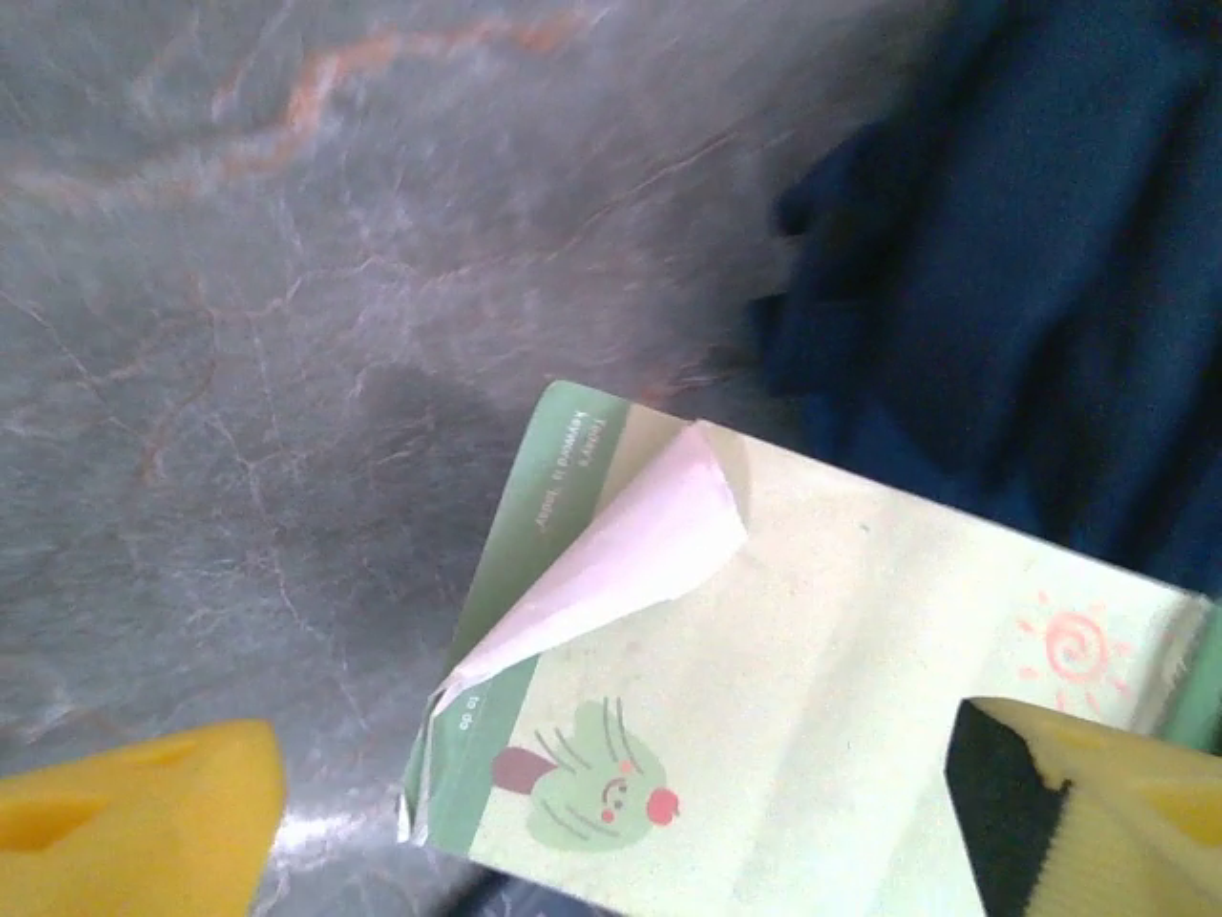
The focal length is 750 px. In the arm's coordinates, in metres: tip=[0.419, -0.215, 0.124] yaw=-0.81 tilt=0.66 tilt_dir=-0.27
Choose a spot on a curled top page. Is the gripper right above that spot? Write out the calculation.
Curled top page: at (631, 554)
Where the gripper would land: (485, 644)
Offset right in the picture ≈ 0.021 m
Offset up in the picture ≈ 0.015 m
Picture right, in the arm's axes = (cos(yaw), sin(yaw)) = (cos(-0.81), sin(-0.81)) = (0.689, -0.724)
Picture up, in the arm's axes = (-sin(yaw), cos(yaw)) = (0.724, 0.689)
Move = offset right · picture right + offset up · picture up = 0.021 · (0.689, -0.724) + 0.015 · (0.724, 0.689) = (0.025, -0.005) m
Goal = tip + move = (0.419, -0.215) + (0.025, -0.005) = (0.444, -0.220) m
Length of the move = √(0.025² + (-0.005)²) = 0.025 m
Lined up (within 0.02 m)? 0.025 ≥ 0.02, so no
